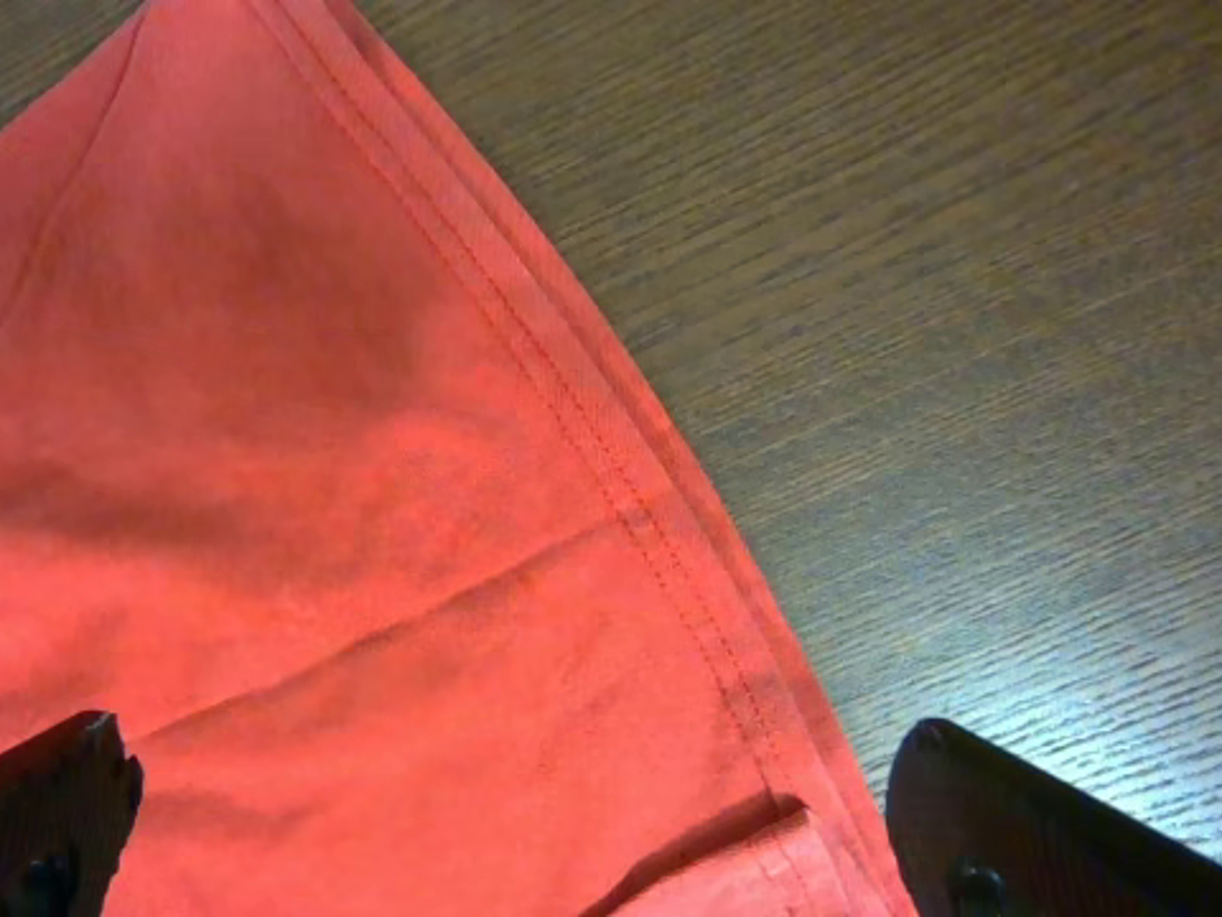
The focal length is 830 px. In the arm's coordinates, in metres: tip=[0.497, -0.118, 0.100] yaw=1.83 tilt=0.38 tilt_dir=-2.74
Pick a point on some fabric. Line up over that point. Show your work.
Fabric: pixel (202, 457)
Going straight down, the gripper lands at: (534, 579)
Error right in the image ≈ -0.081 m
Error up in the image ≈ 0.029 m
Image right, in the arm's axes = (cos(yaw), sin(yaw)) = (cos(1.83), sin(1.83)) = (-0.256, 0.967)
Image up, in the arm's axes = (-sin(yaw), cos(yaw)) = (-0.967, -0.256)
Move = error right × image right + error up × image up = -0.081 × (-0.256, 0.967) + 0.029 × (-0.967, -0.256) = (-0.007, -0.086) m
Goal = tip + move = (0.497, -0.118) + (-0.007, -0.086) = (0.490, -0.204) m
Length of the move = √((-0.007)² + (-0.086)²) = 0.086 m
Lined up before moving (within 0.02 m)? 0.086 ≥ 0.02, so no
